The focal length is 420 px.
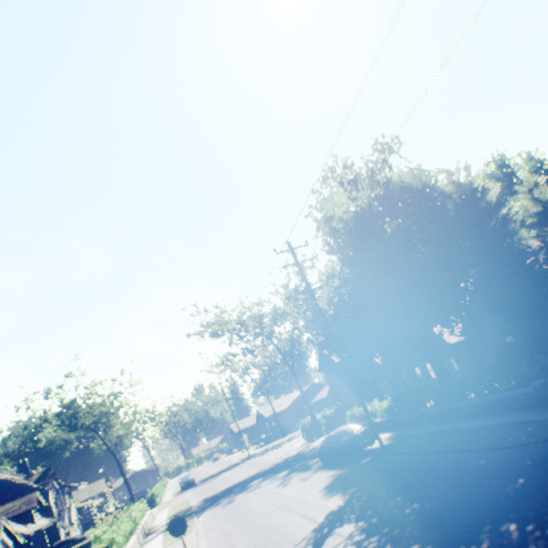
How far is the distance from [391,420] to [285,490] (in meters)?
7.69

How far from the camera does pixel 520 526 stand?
7012 millimetres

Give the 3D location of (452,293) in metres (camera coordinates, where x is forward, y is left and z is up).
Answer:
(19.66, -8.68, -1.01)

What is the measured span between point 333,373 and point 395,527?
1736 inches

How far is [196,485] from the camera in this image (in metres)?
53.5

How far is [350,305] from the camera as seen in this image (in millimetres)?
20721

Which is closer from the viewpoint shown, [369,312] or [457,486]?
[457,486]

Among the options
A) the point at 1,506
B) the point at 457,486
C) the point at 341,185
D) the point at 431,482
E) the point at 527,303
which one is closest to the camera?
the point at 457,486

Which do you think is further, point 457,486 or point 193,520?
point 193,520

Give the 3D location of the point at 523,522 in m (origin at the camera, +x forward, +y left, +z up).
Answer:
(7.10, -4.73, -4.70)

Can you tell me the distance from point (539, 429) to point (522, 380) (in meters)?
3.77

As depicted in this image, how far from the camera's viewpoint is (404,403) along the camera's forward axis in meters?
22.8

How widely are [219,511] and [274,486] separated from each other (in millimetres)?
3618

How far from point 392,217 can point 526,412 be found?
10486 millimetres

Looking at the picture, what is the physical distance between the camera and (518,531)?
688cm

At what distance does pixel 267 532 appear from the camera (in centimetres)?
1477

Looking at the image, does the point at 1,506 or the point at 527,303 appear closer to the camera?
the point at 527,303

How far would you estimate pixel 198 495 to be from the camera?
39.2m

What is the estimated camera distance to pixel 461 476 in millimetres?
11170

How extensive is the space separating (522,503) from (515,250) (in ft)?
42.6

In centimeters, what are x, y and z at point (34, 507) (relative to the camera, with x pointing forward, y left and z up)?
(4141, 2310, -2301)

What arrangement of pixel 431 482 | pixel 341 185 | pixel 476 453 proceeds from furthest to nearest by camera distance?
1. pixel 341 185
2. pixel 476 453
3. pixel 431 482

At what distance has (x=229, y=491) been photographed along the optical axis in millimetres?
31722
